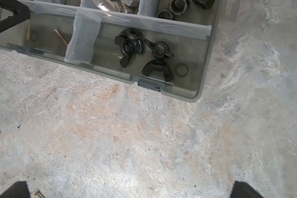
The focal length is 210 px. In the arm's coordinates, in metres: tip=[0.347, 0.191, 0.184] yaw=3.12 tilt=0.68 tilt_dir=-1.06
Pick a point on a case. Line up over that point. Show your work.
Case: pixel (201, 81)
Spot straight below the gripper: (180, 133)
Error right in the picture: about 0.029 m
Error up in the picture: about 0.054 m
Picture right, in the arm's axes = (cos(yaw), sin(yaw)) = (cos(3.12), sin(3.12)) = (-1.000, 0.022)
Picture up, in the arm's axes = (-sin(yaw), cos(yaw)) = (-0.022, -1.000)
Move = error right * picture right + error up * picture up = 0.029 * (-1.000, 0.022) + 0.054 * (-0.022, -1.000) = (-0.030, -0.053) m
Goal = tip + move = (0.347, 0.191) + (-0.030, -0.053) = (0.317, 0.138) m
Length of the move = sqrt((-0.030)^2 + (-0.053)^2) = 0.061 m
Lined up before the move (within 0.02 m)? 0.061 >= 0.02, so no
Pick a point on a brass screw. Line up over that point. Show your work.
Brass screw: pixel (28, 33)
Spot straight below the gripper: (180, 133)
Error right in the picture: about -0.242 m
Error up in the picture: about 0.143 m
Picture right, in the arm's axes = (cos(yaw), sin(yaw)) = (cos(3.12), sin(3.12)) = (-1.000, 0.022)
Picture up, in the arm's axes = (-sin(yaw), cos(yaw)) = (-0.022, -1.000)
Move = error right * picture right + error up * picture up = -0.242 * (-1.000, 0.022) + 0.143 * (-0.022, -1.000) = (0.239, -0.148) m
Goal = tip + move = (0.347, 0.191) + (0.239, -0.148) = (0.586, 0.043) m
Length of the move = sqrt(0.239^2 + (-0.148)^2) = 0.281 m
Lined up before the move (within 0.02 m)? 0.281 >= 0.02, so no
